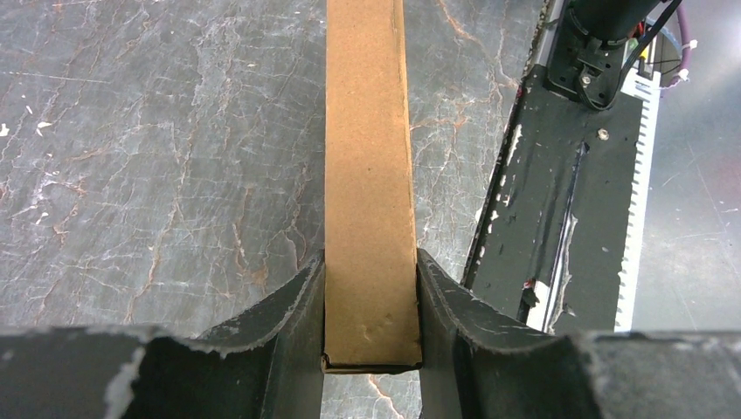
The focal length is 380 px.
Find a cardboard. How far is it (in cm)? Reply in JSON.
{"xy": [371, 316], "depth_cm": 12.4}
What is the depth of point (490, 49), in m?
0.365
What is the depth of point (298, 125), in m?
0.306
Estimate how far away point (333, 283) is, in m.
0.128
